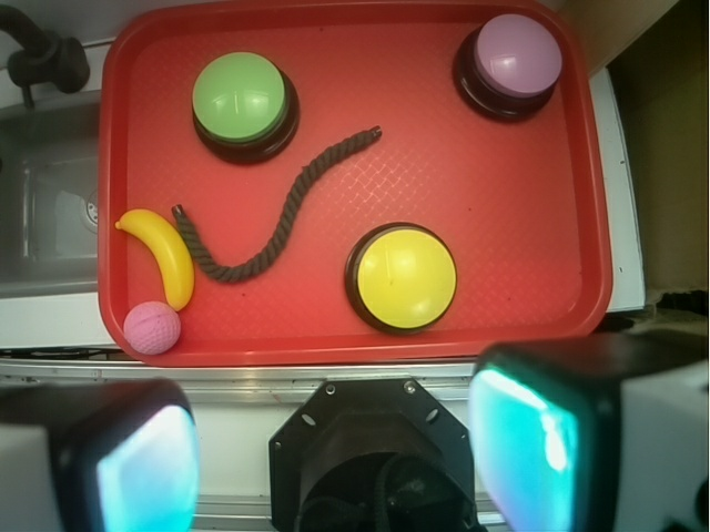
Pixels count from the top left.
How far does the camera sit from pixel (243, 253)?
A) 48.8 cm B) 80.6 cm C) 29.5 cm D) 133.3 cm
C

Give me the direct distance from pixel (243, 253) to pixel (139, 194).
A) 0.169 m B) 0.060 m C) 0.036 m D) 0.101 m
D

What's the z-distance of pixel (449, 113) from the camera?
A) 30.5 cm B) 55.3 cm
A

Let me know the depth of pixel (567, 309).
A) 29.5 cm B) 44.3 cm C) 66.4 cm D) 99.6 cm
A

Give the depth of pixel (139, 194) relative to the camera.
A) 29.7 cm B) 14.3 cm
A

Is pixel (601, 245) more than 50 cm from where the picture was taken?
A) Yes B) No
B

